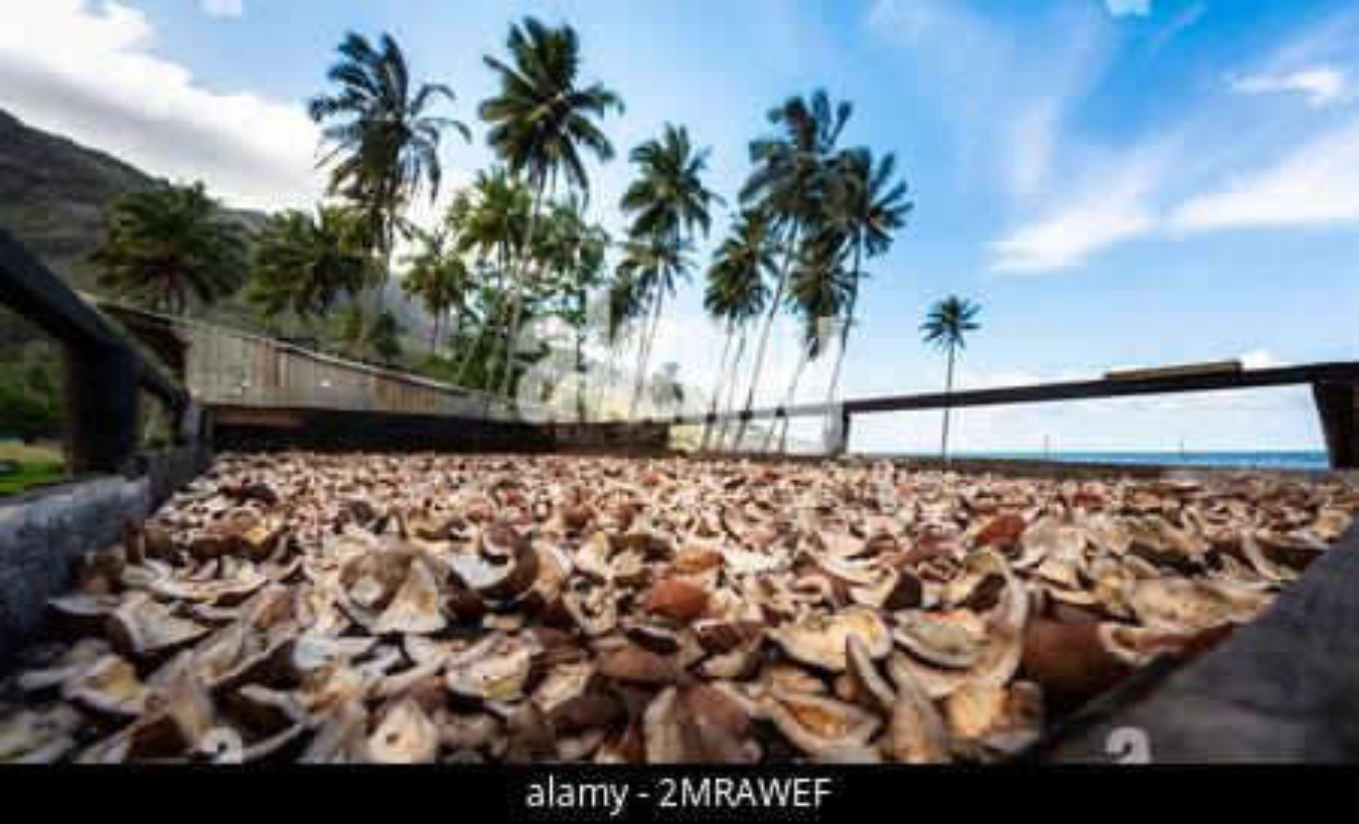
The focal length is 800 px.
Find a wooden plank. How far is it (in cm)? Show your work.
Pixel: (1179, 369)
Opposite edges: (1106, 375), (1242, 366)
Apparent span = sqrt((1242 - 1106)^2 + (375 - 366)^2) = 136 px
Real span ≈ 52.1 cm
Distance from the camera = focal length * real span / apparent span = 800 * 52.1 / 136 = 306.5 cm
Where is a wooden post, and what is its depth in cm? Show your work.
Pixel: (101, 408)
Opposite edges: (101, 348), (101, 472)
Apparent span = 472 - 348 = 124 px
Real span ≈ 32.2 cm
Distance from the camera = focal length * real span / apparent span = 800 * 32.2 / 124 = 207.7 cm
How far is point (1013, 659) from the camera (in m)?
1.30
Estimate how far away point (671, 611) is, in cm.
152.9
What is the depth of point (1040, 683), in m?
1.28
